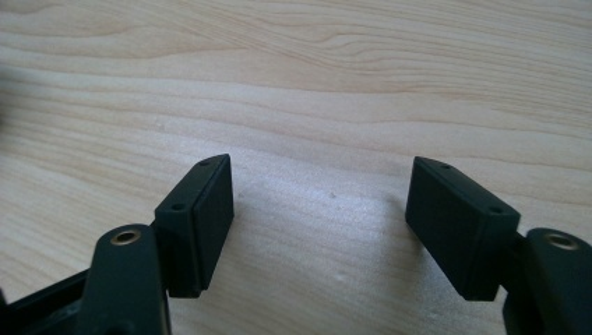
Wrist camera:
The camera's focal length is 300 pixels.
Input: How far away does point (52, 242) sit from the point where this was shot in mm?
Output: 101
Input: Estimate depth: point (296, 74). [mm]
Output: 138
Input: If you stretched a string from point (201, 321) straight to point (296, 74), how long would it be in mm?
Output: 104
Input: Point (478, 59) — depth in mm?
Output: 144
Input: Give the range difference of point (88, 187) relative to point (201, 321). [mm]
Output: 21
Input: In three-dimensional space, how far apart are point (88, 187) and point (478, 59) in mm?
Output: 177
